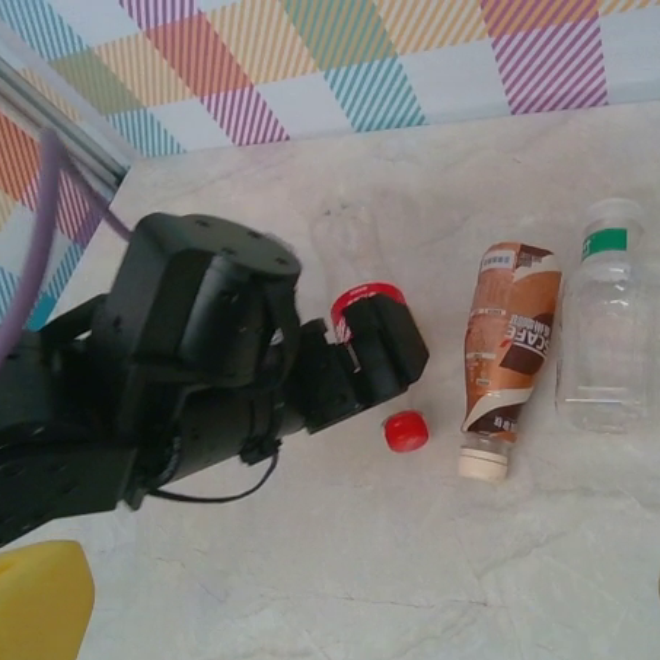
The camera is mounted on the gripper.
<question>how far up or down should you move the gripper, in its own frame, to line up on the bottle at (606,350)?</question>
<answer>down 86 mm</answer>
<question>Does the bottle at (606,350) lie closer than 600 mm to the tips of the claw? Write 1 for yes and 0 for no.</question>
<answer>1</answer>
